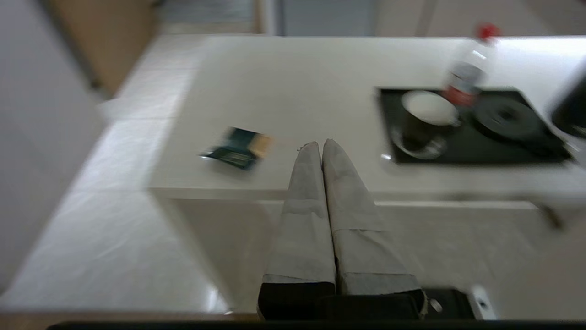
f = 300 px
The real-world distance between pixel <486, 263> and pixel <490, 44> is approximately 1.14 m.
Between pixel <486, 263> and pixel <522, 162>, the one more in the foreground is pixel <522, 162>.
Comparing pixel <490, 44> with pixel <125, 208>, the object at greater depth is pixel <125, 208>.
Measured from the camera, the farther of pixel <234, 19> and pixel <556, 138> is pixel <234, 19>.
In this image, the depth of pixel <129, 261> is roughly 1.37 m.
